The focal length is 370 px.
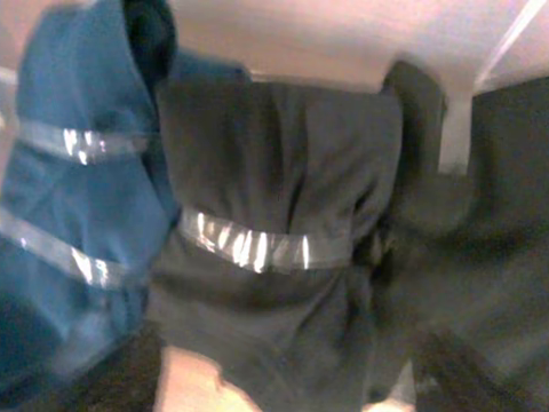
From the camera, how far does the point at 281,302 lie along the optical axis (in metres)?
0.172

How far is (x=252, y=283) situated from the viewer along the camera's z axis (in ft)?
0.591

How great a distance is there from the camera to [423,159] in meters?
0.178

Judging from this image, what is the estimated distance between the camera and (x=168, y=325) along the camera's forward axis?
0.194 meters

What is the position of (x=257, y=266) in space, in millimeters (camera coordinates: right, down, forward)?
(-8, 29, 177)

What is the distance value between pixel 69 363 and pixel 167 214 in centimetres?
10.0

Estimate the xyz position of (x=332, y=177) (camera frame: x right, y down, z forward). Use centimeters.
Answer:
(2.6, -1.3, 16.8)

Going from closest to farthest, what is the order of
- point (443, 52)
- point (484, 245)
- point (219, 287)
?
point (484, 245), point (219, 287), point (443, 52)

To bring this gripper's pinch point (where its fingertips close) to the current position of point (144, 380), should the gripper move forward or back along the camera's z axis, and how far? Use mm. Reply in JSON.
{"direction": "back", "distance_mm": 21}

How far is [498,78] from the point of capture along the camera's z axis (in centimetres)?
23.0

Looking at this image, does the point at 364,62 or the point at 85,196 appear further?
the point at 364,62

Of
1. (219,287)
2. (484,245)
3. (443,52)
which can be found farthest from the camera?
(443,52)

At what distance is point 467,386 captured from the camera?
0.200 feet

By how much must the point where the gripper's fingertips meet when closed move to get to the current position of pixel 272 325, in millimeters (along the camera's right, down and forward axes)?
(1, 20, 73)

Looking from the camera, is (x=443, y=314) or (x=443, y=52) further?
(x=443, y=52)

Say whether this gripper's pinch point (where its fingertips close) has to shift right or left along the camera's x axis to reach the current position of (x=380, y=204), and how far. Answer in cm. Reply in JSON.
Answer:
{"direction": "right", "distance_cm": 5.1}

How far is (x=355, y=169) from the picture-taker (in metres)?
0.169

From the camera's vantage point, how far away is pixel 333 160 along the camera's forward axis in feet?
0.553

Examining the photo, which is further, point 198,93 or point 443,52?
point 443,52

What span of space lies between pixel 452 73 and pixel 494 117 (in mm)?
73

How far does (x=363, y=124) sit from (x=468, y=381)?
129 mm

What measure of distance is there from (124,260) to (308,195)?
3.95 inches

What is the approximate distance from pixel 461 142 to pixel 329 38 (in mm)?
116

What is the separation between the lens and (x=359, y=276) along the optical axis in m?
0.181

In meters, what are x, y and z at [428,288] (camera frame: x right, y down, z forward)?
(0.070, 0.038, 0.170)

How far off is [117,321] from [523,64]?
28.1 centimetres

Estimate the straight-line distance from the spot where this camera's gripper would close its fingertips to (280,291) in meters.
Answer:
0.081
